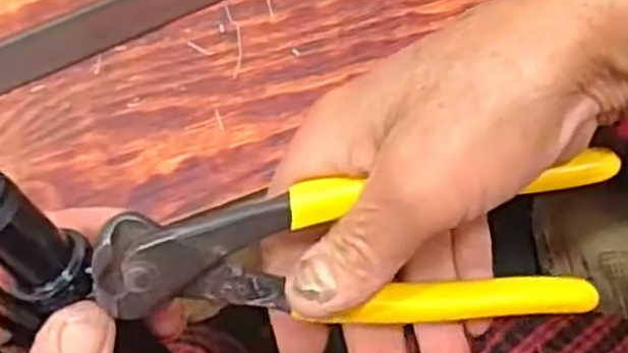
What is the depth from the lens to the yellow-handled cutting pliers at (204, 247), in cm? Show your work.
Edges: (101, 231), (615, 174)
Physical size across the line of sight: about 16.8 cm
Size in the image = sqrt((615 - 101)^2 + (231 - 174)^2) = 517 px
Focal length: about 780 px
Distance = focal length * physical size / size in the image = 780 * 16.8 / 517 = 25.3 cm
